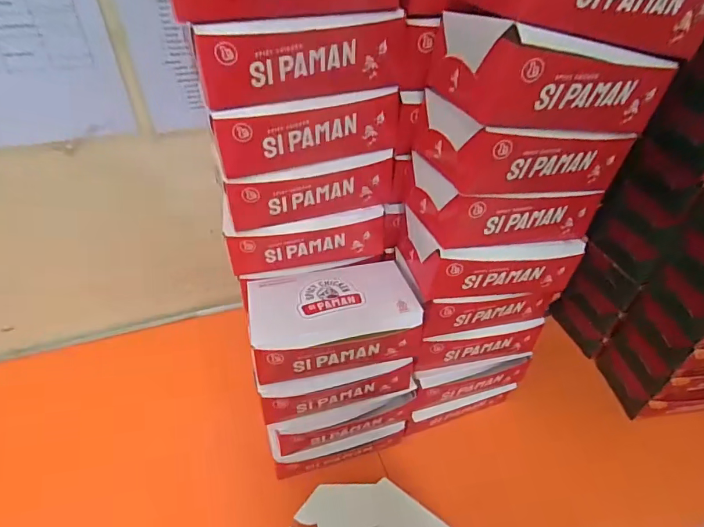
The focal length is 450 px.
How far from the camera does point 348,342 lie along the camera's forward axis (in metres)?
0.462

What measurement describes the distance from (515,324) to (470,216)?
0.686 ft

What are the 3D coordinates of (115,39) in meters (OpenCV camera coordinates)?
(-0.274, -0.259, 0.555)

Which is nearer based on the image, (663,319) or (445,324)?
(445,324)

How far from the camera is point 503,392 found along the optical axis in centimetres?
64.6

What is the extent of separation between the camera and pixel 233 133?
41.3 cm

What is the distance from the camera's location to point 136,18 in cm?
55.3

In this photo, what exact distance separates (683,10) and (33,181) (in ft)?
2.431

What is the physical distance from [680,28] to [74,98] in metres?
0.635

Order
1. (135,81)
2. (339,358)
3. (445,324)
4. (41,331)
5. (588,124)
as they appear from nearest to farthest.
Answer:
(588,124)
(339,358)
(445,324)
(135,81)
(41,331)

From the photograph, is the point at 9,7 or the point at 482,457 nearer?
the point at 9,7

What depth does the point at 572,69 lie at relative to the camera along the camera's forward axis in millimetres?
342

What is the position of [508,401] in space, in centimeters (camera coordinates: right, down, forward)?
(32.2, 28.5, 90.2)

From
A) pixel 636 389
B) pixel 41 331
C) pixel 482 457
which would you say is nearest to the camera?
pixel 636 389

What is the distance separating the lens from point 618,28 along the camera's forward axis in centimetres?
33.5

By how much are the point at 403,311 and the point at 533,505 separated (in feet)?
1.970

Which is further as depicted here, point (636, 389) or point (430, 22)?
point (636, 389)

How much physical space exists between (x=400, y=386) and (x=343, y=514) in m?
0.183

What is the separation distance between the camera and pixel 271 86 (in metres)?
0.397

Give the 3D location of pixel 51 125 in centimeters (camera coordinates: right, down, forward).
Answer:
(-37.1, -17.1, 59.3)

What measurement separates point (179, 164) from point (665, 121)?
0.663 metres

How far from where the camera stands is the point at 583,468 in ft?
2.477

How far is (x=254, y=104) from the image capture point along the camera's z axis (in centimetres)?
40.5
